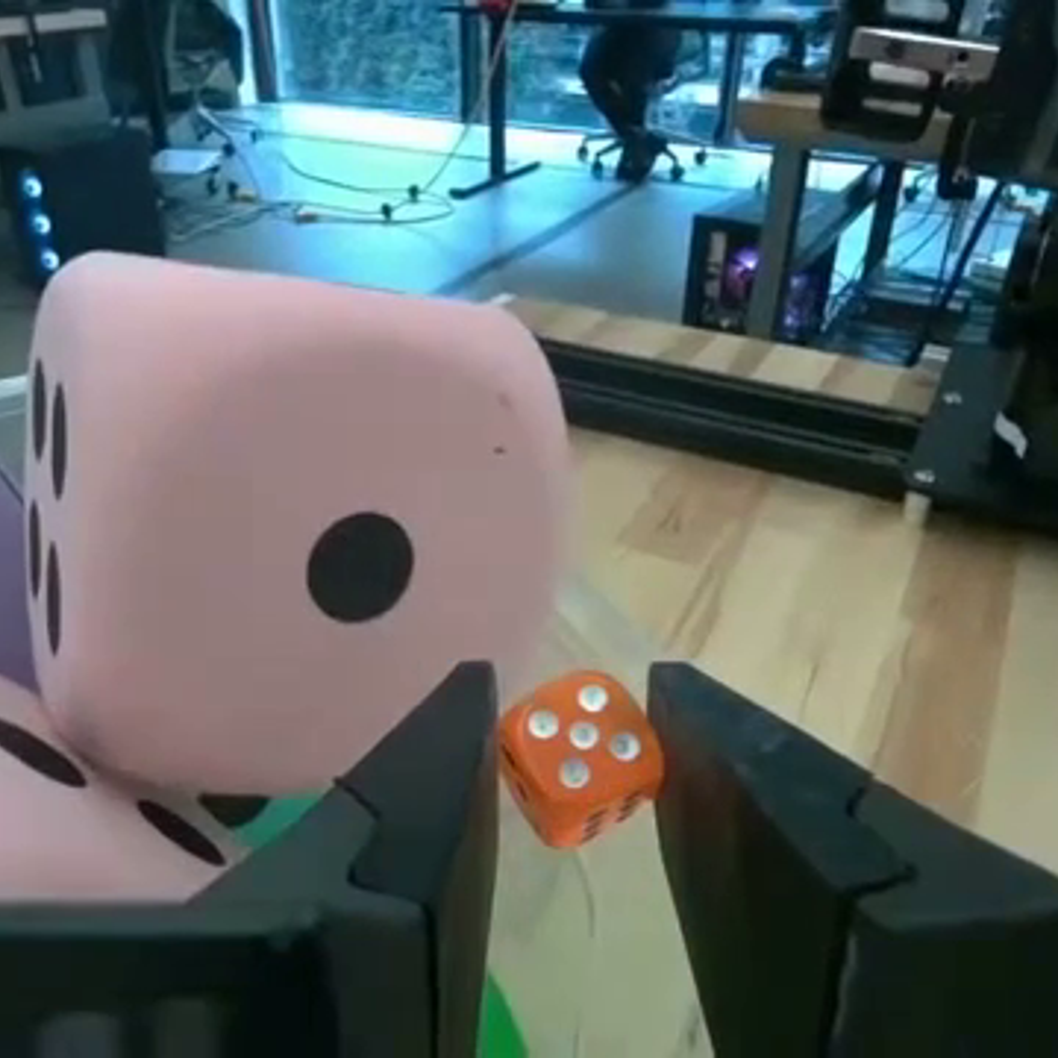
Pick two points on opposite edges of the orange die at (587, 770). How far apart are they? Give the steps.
True size ≈ 1.6 cm
Opposite edges: (538, 688), (617, 819)
Apparent size = √((617 - 538)² + (819 - 688)²) = 153 px
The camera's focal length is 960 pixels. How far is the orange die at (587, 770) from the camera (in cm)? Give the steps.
Depth = focal length × true size / apparent size = 960 × 1.6 / 153 = 10.0 cm
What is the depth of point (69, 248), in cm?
316.9
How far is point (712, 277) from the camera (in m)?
2.332
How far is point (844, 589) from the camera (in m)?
0.431
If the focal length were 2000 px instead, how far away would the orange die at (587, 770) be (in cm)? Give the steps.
Depth = focal length × true size / apparent size = 2000 × 1.6 / 153 = 20.9 cm
